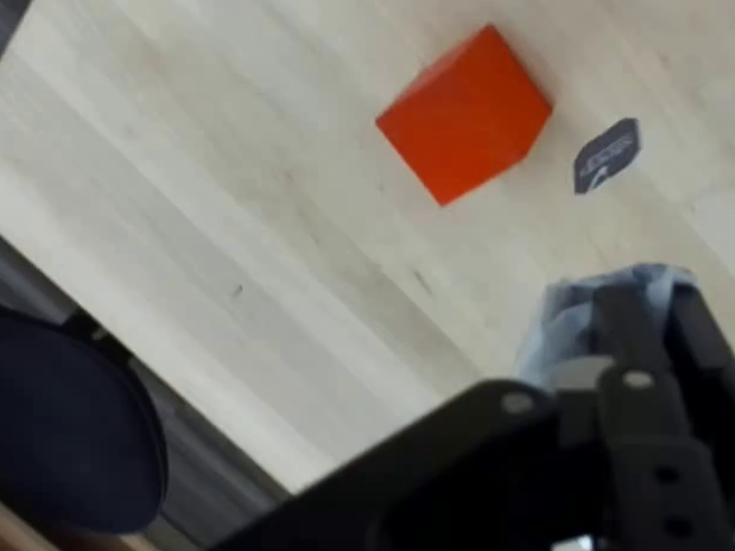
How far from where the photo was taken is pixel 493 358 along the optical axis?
51.3cm

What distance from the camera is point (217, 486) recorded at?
2436mm

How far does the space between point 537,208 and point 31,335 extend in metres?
1.102

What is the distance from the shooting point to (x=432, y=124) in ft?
1.230

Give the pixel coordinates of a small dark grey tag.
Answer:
[607, 156]

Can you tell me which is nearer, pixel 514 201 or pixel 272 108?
pixel 514 201

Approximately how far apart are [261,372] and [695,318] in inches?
19.19

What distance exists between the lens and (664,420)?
113mm

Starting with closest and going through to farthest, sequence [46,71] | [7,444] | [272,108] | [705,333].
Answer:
[705,333]
[272,108]
[46,71]
[7,444]

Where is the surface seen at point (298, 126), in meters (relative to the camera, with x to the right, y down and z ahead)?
(-0.036, -0.080, 0.477)

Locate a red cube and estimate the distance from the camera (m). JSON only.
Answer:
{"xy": [466, 118], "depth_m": 0.365}

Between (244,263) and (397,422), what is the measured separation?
0.473 feet

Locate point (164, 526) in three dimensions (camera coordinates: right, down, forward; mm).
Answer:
(-568, 717, 2617)

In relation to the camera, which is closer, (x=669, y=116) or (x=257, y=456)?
(x=669, y=116)

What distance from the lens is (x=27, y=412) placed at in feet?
4.889

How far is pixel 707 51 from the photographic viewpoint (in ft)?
1.161

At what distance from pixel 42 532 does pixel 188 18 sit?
2.396 m

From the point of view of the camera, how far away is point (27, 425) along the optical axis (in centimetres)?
150.8

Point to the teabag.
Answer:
(565, 320)

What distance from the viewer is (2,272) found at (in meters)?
2.355
